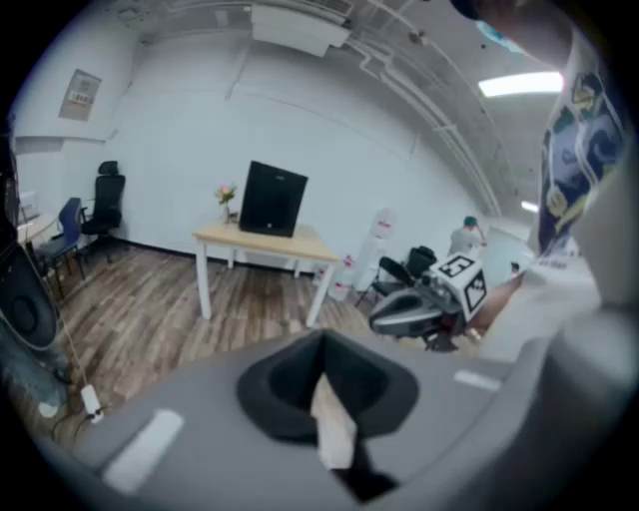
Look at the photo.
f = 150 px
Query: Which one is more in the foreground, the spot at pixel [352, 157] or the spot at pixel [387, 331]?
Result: the spot at pixel [387, 331]
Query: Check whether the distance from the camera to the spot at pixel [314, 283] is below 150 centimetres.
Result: no
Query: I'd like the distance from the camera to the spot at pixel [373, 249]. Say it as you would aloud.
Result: two hundred thirteen centimetres
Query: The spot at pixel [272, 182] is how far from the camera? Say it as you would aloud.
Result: ninety-two centimetres
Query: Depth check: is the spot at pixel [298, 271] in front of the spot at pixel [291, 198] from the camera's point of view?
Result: no
